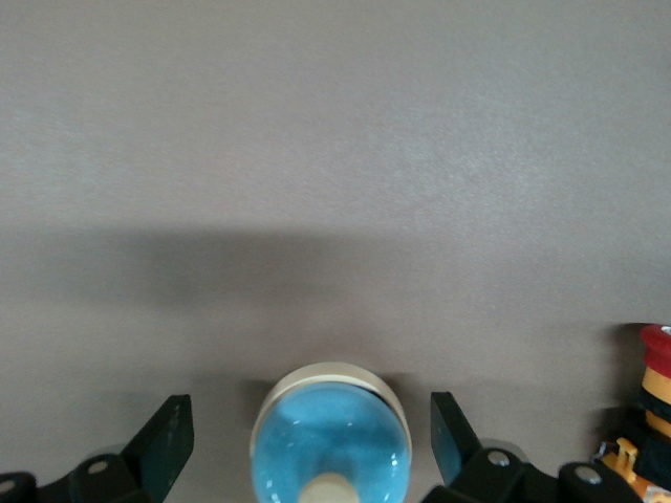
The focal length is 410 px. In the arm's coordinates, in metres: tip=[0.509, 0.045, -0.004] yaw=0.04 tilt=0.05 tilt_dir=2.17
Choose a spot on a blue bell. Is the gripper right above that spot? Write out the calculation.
Blue bell: pixel (330, 439)
Going straight down, the gripper lands at: (311, 400)
Gap right in the picture ≈ 0.009 m
Gap up in the picture ≈ 0.002 m
Picture right, in the arm's axes = (cos(yaw), sin(yaw)) = (cos(0.04), sin(0.04)) = (0.999, 0.040)
Picture up, in the arm's axes = (-sin(yaw), cos(yaw)) = (-0.040, 0.999)
Move = gap right · picture right + gap up · picture up = 0.009 · (0.999, 0.040) + 0.002 · (-0.040, 0.999) = (0.009, 0.002) m
Target = tip + move = (0.509, 0.045) + (0.009, 0.002) = (0.518, 0.047) m
Distance to move = √(0.009² + 0.002²) = 0.009 m
Lined up (within 0.02 m)? 0.009 < 0.02, so yes
